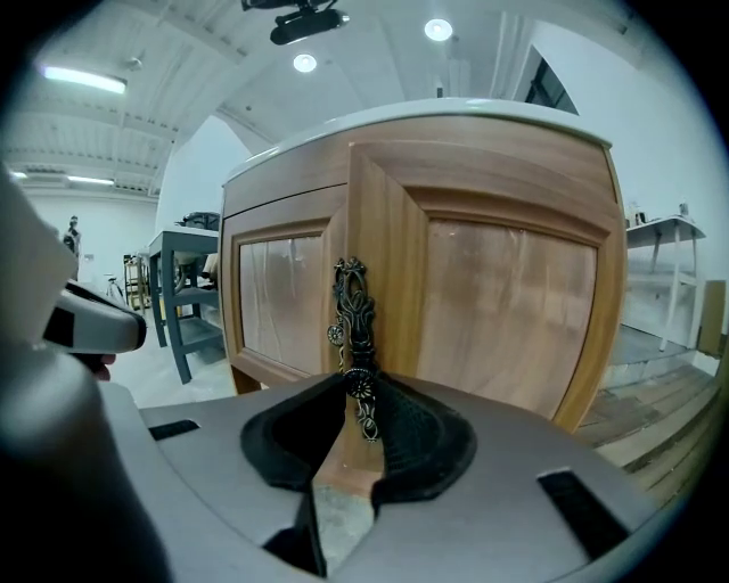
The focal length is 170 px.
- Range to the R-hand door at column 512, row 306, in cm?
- approximately 12.5 centimetres
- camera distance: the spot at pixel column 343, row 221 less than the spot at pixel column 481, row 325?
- no
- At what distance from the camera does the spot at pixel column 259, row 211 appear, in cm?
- approximately 21.5 centimetres
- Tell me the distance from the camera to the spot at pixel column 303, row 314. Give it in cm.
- approximately 20.6 centimetres
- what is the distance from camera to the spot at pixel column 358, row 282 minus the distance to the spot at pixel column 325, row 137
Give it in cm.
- approximately -5.4 centimetres
